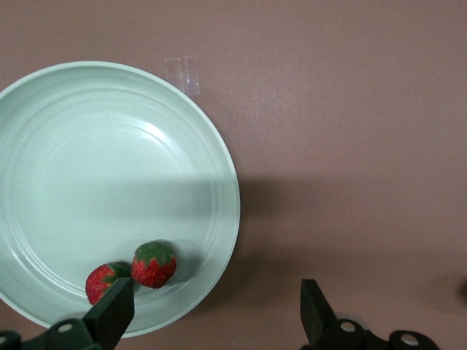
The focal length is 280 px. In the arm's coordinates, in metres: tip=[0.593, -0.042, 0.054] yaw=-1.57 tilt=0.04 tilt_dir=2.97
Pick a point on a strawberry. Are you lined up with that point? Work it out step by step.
Strawberry: at (155, 260)
Where the gripper would land: (221, 257)
Offset right in the image ~ -0.047 m
Offset up in the image ~ -0.001 m
Image right, in the arm's axes = (cos(yaw), sin(yaw)) = (cos(-1.57), sin(-1.57)) = (0.001, -1.000)
Image up, in the arm's axes = (-sin(yaw), cos(yaw)) = (1.000, 0.001)
Move = offset right * image right + offset up * image up = -0.047 * (0.001, -1.000) + (-0.001) * (1.000, 0.001) = (-0.001, 0.047) m
Target = tip + move = (0.593, -0.042) + (-0.001, 0.047) = (0.592, 0.005) m
Distance to move = sqrt((-0.001)**2 + 0.047**2) = 0.047 m
Lined up (within 0.02 m)? 0.047 >= 0.02, so no
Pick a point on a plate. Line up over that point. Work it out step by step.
Plate: at (115, 164)
Where the gripper would land: (221, 257)
Offset right in the image ~ -0.080 m
Offset up in the image ~ 0.067 m
Image right, in the arm's axes = (cos(yaw), sin(yaw)) = (cos(-1.57), sin(-1.57)) = (0.001, -1.000)
Image up, in the arm's axes = (-sin(yaw), cos(yaw)) = (1.000, 0.001)
Move = offset right * image right + offset up * image up = -0.080 * (0.001, -1.000) + 0.067 * (1.000, 0.001) = (0.067, 0.080) m
Target = tip + move = (0.593, -0.042) + (0.067, 0.080) = (0.660, 0.038) m
Distance to move = sqrt(0.067**2 + 0.080**2) = 0.104 m
Already lined up (within 0.02 m)? 0.104 >= 0.02, so no
